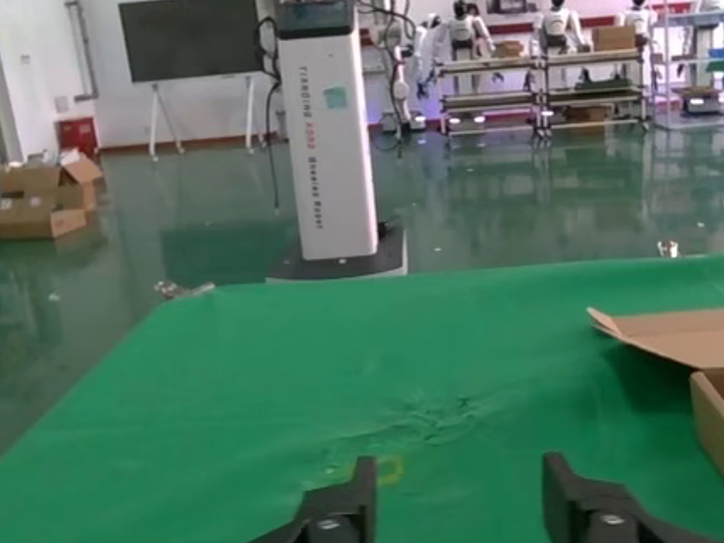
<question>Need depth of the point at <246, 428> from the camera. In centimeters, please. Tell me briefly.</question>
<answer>The camera is 60 centimeters from the point at <246, 428>.</answer>
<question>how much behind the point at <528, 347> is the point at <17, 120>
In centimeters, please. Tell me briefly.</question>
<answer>570 centimeters.</answer>
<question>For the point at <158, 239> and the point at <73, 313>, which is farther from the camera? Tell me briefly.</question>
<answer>The point at <158, 239> lies farther out.</answer>
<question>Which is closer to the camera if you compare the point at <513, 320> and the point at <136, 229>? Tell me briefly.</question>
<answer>It looks like the point at <513, 320> is nearer.</answer>
